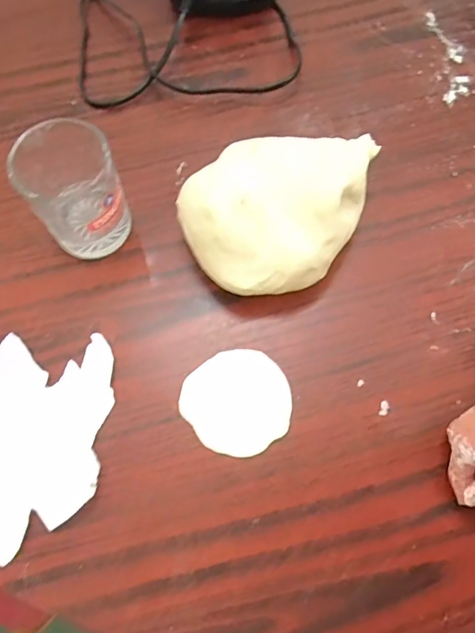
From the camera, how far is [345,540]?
31.1 cm

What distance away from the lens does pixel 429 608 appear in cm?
29.9

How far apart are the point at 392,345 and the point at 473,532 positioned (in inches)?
5.21

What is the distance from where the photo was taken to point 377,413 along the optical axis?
1.116 ft

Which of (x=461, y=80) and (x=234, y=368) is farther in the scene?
(x=461, y=80)

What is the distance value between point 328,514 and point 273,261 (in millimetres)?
171

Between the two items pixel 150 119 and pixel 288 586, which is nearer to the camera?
pixel 288 586

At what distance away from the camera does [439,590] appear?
302 mm

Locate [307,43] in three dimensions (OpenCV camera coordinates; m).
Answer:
(0.066, -0.257, 0.457)

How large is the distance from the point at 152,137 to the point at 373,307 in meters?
0.238

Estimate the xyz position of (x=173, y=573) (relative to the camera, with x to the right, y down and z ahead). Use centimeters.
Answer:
(-4.0, 16.1, 30.4)

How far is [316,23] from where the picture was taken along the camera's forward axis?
1.534 feet

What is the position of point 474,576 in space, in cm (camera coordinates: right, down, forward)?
(14.9, 16.4, 30.5)

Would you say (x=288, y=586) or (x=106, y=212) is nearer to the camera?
(x=288, y=586)

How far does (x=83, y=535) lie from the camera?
0.311 m

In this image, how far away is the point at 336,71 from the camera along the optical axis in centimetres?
44.7

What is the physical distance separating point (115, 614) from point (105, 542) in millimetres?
41

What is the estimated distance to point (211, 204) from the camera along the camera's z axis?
329 mm

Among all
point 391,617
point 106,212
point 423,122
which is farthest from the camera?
point 423,122

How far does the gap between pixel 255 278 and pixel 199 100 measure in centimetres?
19.9

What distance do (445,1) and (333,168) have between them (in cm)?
27.5

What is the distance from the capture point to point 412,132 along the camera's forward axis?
0.425 metres

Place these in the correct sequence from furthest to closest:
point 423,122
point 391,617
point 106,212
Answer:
1. point 423,122
2. point 106,212
3. point 391,617
